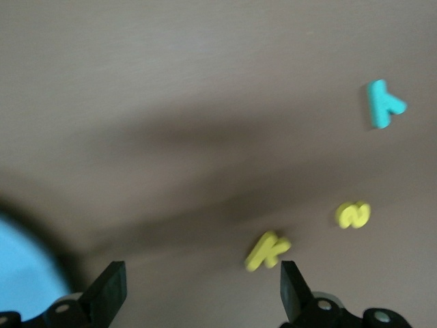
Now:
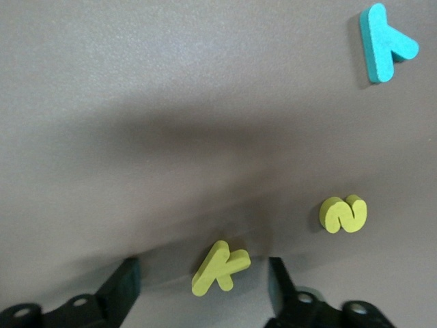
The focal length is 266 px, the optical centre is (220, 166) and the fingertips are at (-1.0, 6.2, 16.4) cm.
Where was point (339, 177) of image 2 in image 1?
[350, 188]
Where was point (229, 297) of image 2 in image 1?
[271, 272]
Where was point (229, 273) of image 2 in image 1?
[274, 254]
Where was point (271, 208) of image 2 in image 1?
[304, 209]
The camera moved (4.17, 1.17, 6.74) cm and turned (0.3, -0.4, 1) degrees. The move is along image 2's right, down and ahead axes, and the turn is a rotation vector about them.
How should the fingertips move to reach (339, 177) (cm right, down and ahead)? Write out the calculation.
In image 1: (350, 188)
Lens distortion: small
Without the rotation = (350, 188) rotated by (-0.3, 0.4, -1) degrees = (353, 187)
Disparity in x = 353 − 339 = 14 px
Pixels from centre = 353 − 220 = 133 px
Depth = (focal length × move right − pixels from centre × move ahead) / disparity = (266 × 4.17 − 133 × 6.74) / 14 = (1109.22 − 896.42) / 14 = 212.8 / 14 = 15.2 cm
Right of the camera = (x − centre x) × depth / focal length = (339 − 220) × 15.2 / 266 = 6.8 cm
Down from the camera = (y − centre y) × depth / focal length = (177 − 166) × 15.2 / 266 = 0.6 cm
From the fingertips = (right, down, depth) − fingertips = (6.8, 0.6, 15.2) − (-1.0, 6.2, 16.4) = (7.8, -5.6, -1.2) cm
Between the fingers? no
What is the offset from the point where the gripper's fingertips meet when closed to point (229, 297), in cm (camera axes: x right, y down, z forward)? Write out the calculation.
In image 1: (271, 272)
Lens distortion: small
Without the rotation = (271, 272) rotated by (-0.3, 0.4, -1) degrees = (275, 273)
Disparity in x = 275 − 229 = 46 px
Pixels from centre = 275 − 220 = 55 px
Depth = (focal length × move right − pixels from centre × move ahead) / disparity = (266 × 4.17 − 55 × 6.74) / 46 = (1109.22 − 370.7) / 46 = 738.52 / 46 = 16.1 cm
Right of the camera = (x − centre x) × depth / focal length = (229 − 220) × 16.1 / 266 = 0.5 cm
Down from the camera = (y − centre y) × depth / focal length = (297 − 166) × 16.1 / 266 = 7.9 cm
From the fingertips = (right, down, depth) − fingertips = (0.5, 7.9, 16.1) − (-1.0, 6.2, 16.4) = (1.5, 1.7, -0.3) cm
Between the fingers? maybe
